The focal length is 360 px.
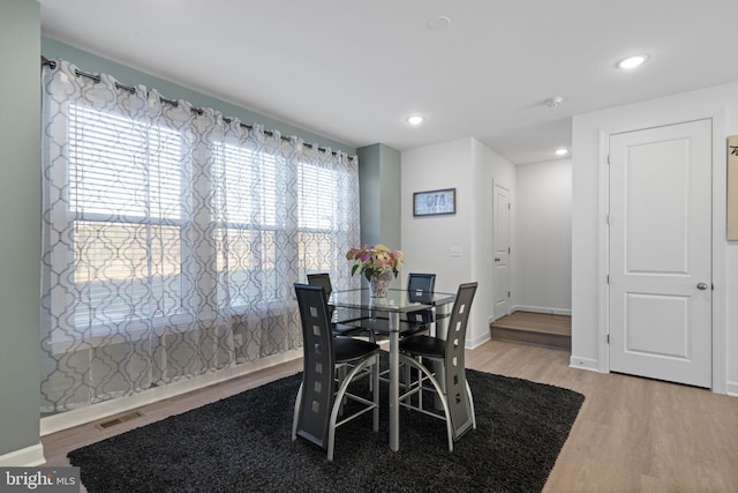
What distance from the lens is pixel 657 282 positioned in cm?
318

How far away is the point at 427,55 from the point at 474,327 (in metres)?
3.14

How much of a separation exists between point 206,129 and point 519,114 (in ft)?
9.78

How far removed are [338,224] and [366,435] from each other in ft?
8.51

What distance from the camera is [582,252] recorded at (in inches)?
141

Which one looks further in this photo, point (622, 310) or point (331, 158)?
point (331, 158)

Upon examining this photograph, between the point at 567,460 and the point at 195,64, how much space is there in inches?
140

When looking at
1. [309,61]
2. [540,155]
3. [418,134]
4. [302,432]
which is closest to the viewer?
[302,432]

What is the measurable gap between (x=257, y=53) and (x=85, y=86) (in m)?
1.15

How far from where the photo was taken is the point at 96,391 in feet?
8.07

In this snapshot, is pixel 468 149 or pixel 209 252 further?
pixel 468 149

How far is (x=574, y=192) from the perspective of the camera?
11.9 ft

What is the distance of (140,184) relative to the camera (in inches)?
104

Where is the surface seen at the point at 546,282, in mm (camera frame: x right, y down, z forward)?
(2770, 559, 5605)

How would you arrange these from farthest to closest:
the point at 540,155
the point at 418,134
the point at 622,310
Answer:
the point at 540,155, the point at 418,134, the point at 622,310

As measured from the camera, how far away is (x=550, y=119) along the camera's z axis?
3738 millimetres

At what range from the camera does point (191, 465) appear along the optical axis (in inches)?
76.4

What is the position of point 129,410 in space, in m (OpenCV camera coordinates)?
(-1.76, 1.20, 2.63)

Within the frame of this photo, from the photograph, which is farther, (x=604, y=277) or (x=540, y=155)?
(x=540, y=155)

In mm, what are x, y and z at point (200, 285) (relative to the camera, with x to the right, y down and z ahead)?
(-1403, 326, 2975)

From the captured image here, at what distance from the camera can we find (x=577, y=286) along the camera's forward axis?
3611 millimetres

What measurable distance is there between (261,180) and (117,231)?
52.2 inches

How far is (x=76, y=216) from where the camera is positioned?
7.70 ft
